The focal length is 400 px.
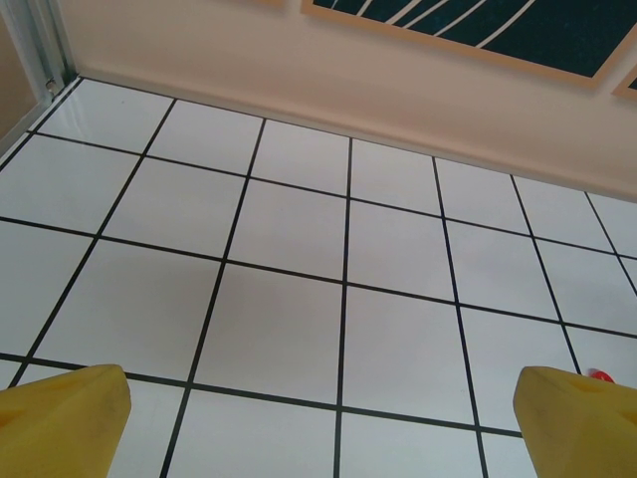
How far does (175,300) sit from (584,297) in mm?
368

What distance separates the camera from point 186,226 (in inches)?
12.97

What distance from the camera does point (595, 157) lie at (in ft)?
1.621

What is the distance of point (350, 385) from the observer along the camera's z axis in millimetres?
274

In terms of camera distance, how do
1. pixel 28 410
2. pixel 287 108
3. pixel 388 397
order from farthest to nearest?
pixel 287 108
pixel 388 397
pixel 28 410

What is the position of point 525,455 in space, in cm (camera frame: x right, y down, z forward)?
(14.3, 14.7, 26.8)

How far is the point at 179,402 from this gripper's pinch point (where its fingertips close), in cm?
18.7

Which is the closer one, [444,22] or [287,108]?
[444,22]

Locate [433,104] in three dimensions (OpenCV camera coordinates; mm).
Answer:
(137, -161, 459)

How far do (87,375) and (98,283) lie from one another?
227 millimetres

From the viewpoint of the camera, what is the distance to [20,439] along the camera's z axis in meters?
0.063

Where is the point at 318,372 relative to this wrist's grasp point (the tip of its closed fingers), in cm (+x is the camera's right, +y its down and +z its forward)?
(0.0, 5.8, 18.1)

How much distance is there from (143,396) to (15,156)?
24.8 cm

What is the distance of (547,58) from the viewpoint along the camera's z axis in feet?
1.338

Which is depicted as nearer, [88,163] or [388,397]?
[388,397]

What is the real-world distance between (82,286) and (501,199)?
0.414 metres

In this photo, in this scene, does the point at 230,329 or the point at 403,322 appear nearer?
the point at 230,329

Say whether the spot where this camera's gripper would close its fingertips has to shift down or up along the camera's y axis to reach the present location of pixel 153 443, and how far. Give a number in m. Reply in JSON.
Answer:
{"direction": "down", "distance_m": 0.085}

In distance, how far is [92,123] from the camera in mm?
382

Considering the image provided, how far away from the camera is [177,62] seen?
0.448 metres

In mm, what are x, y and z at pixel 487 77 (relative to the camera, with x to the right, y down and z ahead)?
(187, -180, 429)

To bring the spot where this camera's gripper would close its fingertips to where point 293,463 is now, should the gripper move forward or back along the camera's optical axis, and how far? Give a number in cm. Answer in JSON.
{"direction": "forward", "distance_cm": 14.3}

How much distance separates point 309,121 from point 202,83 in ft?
0.446

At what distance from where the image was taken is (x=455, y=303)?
1.105 ft

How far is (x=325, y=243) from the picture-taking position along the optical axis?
349 mm

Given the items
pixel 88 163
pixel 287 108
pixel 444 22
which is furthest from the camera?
pixel 287 108

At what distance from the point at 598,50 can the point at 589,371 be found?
0.319m
